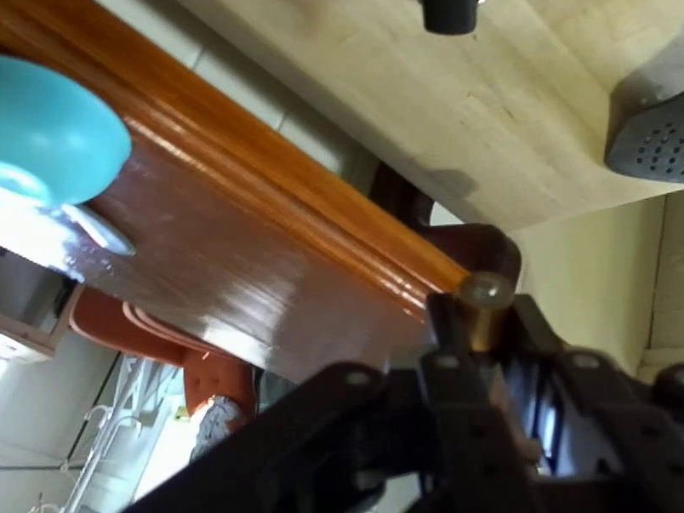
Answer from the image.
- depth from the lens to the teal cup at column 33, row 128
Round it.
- 9in.
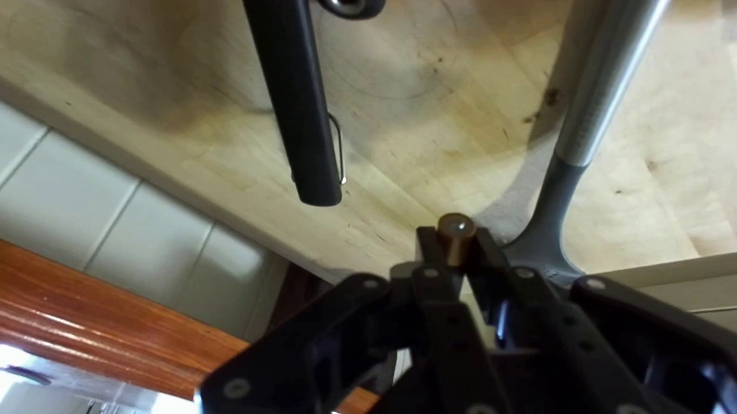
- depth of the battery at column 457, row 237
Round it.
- 6in.
